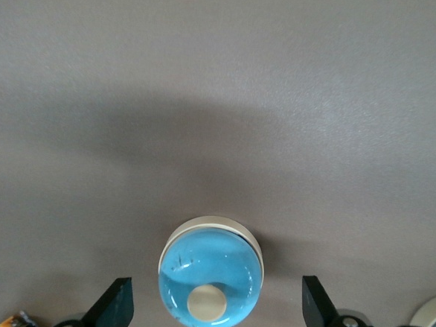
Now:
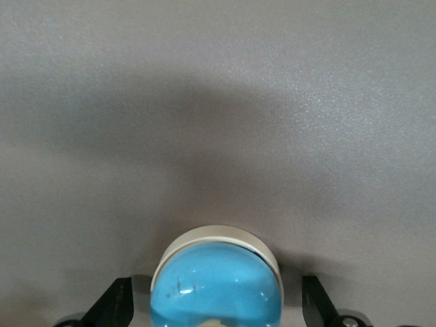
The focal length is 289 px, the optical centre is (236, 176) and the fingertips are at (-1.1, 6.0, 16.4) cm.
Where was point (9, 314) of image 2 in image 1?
[45, 296]
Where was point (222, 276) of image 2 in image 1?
[213, 253]
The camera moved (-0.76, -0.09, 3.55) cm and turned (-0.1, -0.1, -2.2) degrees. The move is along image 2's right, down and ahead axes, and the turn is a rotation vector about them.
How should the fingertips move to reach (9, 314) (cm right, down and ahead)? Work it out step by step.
Same point in image 1: (45, 296)
Lens distortion: small
Corrected for the turn = (45, 296) rotated by (0.1, 0.1, 2.2) degrees = (41, 288)
Parallax in x = 41 - 9 = 32 px
Pixels from centre = 41 - 236 = -195 px
Depth = (focal length * move right - pixels from centre * move ahead) / parallax = (289 * (-0.76) - (-195) * 3.55) / 32 = (-219.64 - (-692.25)) / 32 = 472.61 / 32 = 14.8 cm
Right of the camera = (x - centre x) * depth / focal length = (9 - 236) * 14.8 / 289 = -11.6 cm
Down from the camera = (y - centre y) * depth / focal length = (314 - 176) * 14.8 / 289 = 7.1 cm
Offset = (right, down, depth) - fingertips = (-11.6, 7.1, 14.8) - (-1.1, 6.0, 16.4) = (-10.5, 1.1, -1.6) cm
Would the fingertips close on that exact spot? no
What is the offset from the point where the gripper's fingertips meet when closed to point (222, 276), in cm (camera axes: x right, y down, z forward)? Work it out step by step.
Same point in image 1: (213, 253)
Lens distortion: small
Corrected for the turn = (213, 253) rotated by (0.1, 0.1, 2.2) degrees = (211, 252)
Parallax in y = 252 - 276 = -24 px
Pixels from centre = 252 - 176 = 76 px
Depth = (focal length * move down - pixels from centre * move ahead) / parallax = (289 * (-0.09) - 76 * 3.55) / (-24) = (-26.01 - 269.8) / (-24) = -295.81 / (-24) = 12.3 cm
Right of the camera = (x - centre x) * depth / focal length = (222 - 236) * 12.3 / 289 = -0.6 cm
Down from the camera = (y - centre y) * depth / focal length = (276 - 176) * 12.3 / 289 = 4.3 cm
Offset = (right, down, depth) - fingertips = (-0.6, 4.3, 12.3) - (-1.1, 6.0, 16.4) = (0.5, -1.7, -4.1) cm
Would the fingertips close on that exact spot? no
